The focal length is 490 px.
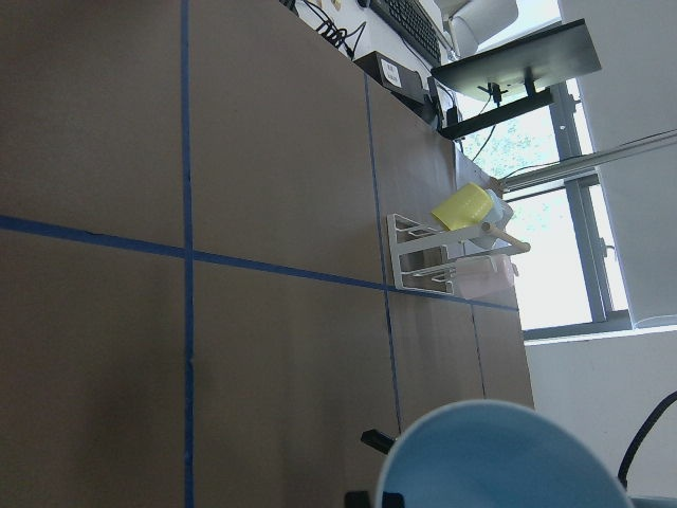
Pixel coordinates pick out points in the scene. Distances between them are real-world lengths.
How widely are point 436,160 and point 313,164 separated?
0.503 metres

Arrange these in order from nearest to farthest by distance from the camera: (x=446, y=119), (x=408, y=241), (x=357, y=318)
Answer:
(x=357, y=318) → (x=408, y=241) → (x=446, y=119)

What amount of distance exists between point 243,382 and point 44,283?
21.7 centimetres

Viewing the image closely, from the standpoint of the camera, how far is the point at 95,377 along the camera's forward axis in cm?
38.3

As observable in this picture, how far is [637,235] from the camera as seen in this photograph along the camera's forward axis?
2.349m

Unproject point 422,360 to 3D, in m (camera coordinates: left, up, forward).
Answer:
(-0.146, -0.181, 0.860)

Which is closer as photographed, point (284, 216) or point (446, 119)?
point (284, 216)

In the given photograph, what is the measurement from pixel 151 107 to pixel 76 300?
20.5cm

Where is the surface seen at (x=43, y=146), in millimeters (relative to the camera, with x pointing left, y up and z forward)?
(231, 86, 385)

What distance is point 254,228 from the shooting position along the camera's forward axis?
568 millimetres

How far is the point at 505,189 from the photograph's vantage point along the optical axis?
1.508 metres

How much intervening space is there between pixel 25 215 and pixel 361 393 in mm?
469

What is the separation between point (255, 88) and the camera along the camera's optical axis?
0.620 m

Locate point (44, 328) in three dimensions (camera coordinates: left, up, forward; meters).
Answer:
(0.215, -0.053, 0.359)

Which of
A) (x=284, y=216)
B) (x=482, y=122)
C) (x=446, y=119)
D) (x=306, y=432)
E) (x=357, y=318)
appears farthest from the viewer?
(x=446, y=119)

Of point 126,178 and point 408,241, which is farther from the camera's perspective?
point 408,241

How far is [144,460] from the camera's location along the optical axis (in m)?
0.403

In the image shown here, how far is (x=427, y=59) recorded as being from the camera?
1.507 meters

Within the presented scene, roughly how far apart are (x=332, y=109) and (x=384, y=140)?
168 mm

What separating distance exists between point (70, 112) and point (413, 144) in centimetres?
72.4

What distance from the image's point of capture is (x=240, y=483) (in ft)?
1.571

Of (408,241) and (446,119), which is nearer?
(408,241)

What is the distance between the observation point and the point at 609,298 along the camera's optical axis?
8.433 feet
